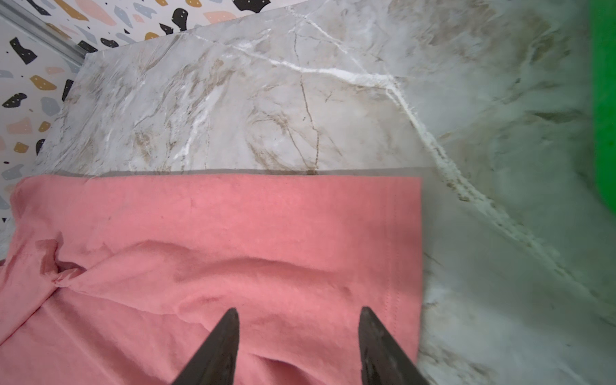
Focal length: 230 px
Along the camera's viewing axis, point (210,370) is 65 mm out.
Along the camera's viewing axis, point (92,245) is 293 mm out.
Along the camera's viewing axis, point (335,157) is 200 mm out.
